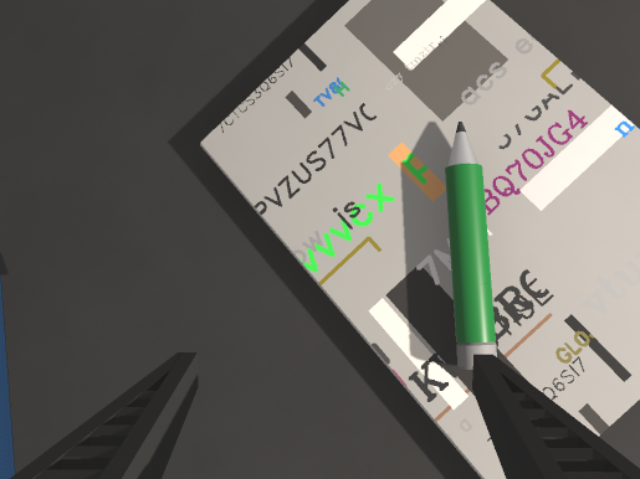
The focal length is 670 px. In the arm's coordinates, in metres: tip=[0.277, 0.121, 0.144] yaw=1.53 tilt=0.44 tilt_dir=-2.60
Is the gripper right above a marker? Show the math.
Marker: at (469, 253)
Spot straight below the gripper: (412, 350)
Offset right in the image ≈ 0.024 m
Offset up in the image ≈ 0.036 m
Image right, in the arm's axes = (cos(yaw), sin(yaw)) = (cos(1.53), sin(1.53)) = (0.041, 0.999)
Image up, in the arm's axes = (-sin(yaw), cos(yaw)) = (-0.999, 0.041)
Move = offset right · image right + offset up · image up = 0.024 · (0.041, 0.999) + 0.036 · (-0.999, 0.041) = (-0.035, 0.025) m
Target = tip + move = (0.277, 0.121) + (-0.035, 0.025) = (0.242, 0.146) m
Length of the move = √((-0.035)² + 0.025²) = 0.043 m
Lined up (within 0.02 m)? 0.043 ≥ 0.02, so no
